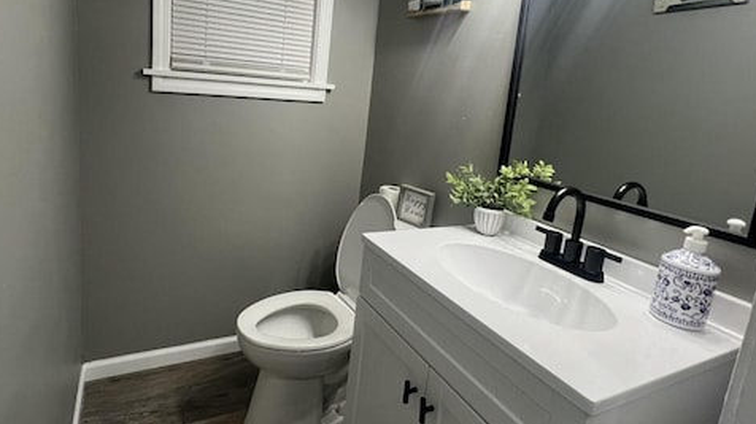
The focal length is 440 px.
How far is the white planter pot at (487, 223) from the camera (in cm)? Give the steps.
Opposite edges: (473, 221), (504, 221)
Real size ≈ 9.7 cm
Size in the image = 504 − 473 = 31 px
Distance = focal length × real size / size in the image = 440 × 9.7 / 31 = 137.7 cm
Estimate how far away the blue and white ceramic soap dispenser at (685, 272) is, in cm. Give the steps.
Opposite edges: (701, 225), (674, 327)
Real size ≈ 21.1 cm
Size in the image = √((701 − 674)² + (327 − 225)²) = 106 px
Distance = focal length × real size / size in the image = 440 × 21.1 / 106 = 87.6 cm
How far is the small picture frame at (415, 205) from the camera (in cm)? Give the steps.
Opposite edges: (418, 187), (411, 226)
Real size ≈ 15.9 cm
Size in the image = √((418 − 411)² + (226 − 187)²) = 40 px
Distance = focal length × real size / size in the image = 440 × 15.9 / 40 = 174.9 cm
